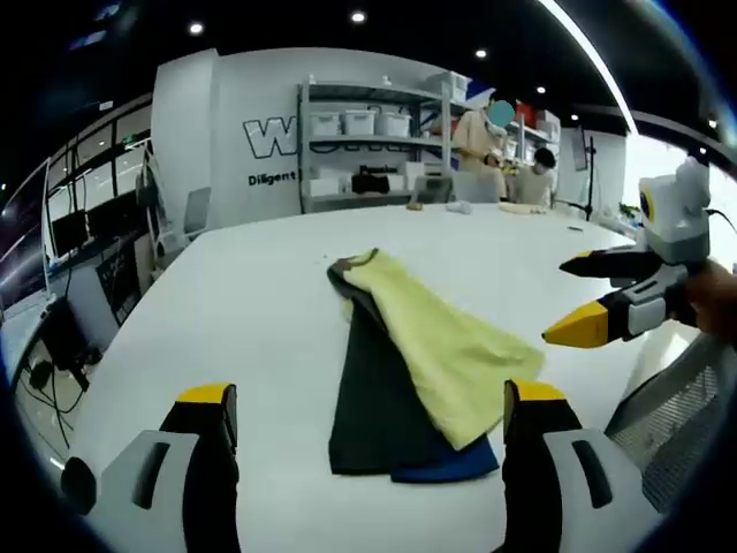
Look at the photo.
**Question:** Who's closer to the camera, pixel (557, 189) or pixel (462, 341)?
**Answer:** pixel (462, 341)

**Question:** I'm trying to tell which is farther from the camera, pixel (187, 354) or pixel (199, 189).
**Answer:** pixel (199, 189)

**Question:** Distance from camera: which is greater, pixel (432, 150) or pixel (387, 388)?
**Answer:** pixel (432, 150)

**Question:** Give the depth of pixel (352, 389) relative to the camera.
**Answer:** 222 millimetres

